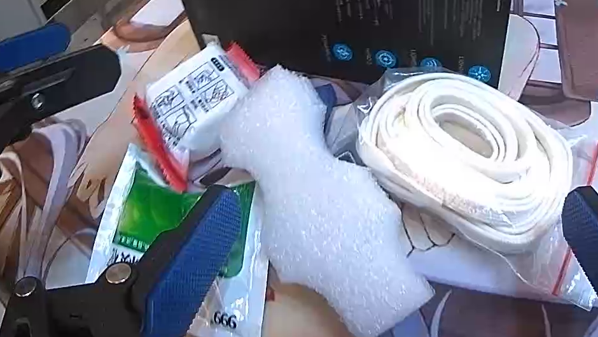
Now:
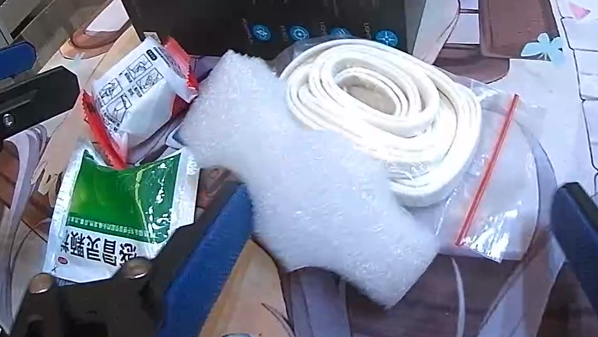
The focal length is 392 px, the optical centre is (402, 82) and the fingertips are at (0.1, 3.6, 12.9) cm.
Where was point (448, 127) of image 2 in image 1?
[542, 173]
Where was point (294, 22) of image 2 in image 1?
[381, 46]
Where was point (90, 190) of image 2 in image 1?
[145, 209]
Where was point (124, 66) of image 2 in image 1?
[184, 73]
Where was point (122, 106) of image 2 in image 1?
[184, 120]
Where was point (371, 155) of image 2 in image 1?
[469, 199]
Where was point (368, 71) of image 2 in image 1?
[465, 109]
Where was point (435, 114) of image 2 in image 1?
[531, 160]
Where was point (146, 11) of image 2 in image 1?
[211, 13]
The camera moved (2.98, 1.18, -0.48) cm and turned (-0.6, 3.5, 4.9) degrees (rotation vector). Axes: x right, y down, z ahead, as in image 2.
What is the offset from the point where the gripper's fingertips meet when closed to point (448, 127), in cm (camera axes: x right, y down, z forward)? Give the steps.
Same point in image 1: (542, 173)
Lens distortion: too large to triangulate
Depth by eye ≈ 14.6 cm
Right of the camera = (x - centre x) · depth / focal length = (448 - 402) · 14.6 / 392 = 1.7 cm
Down from the camera = (y - centre y) · depth / focal length = (127 - 82) · 14.6 / 392 = 1.7 cm
Offset = (right, down, depth) - fingertips = (1.7, 1.7, 14.6) - (0.1, 3.6, 12.9) = (1.6, -1.9, 1.7) cm
Between the fingers? no
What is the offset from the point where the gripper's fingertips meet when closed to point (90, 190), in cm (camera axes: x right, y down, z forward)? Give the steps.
Same point in image 1: (145, 209)
Lens distortion: noticeable, but triangulation still works here
With the camera's turn undone = (145, 209) rotated by (0.6, -3.5, -4.9) degrees = (123, 233)
Shift in y = 233 - 190 = 43 px
Pixels from centre = 233 - 82 = 151 px
Depth = (focal length · move down - pixels from centre · move ahead) / shift = (392 · 1.18 - 151 · (-0.48)) / 43 = (462.56 - (-72.48)) / 43 = 535.04 / 43 = 12.4 cm
Right of the camera ≈ -13.5 cm
Down from the camera ≈ 4.7 cm
Offset = (right, down, depth) - fingertips = (-13.5, 4.7, 12.4) - (0.1, 3.6, 12.9) = (-13.6, 1.1, -0.5) cm
Between the fingers? no
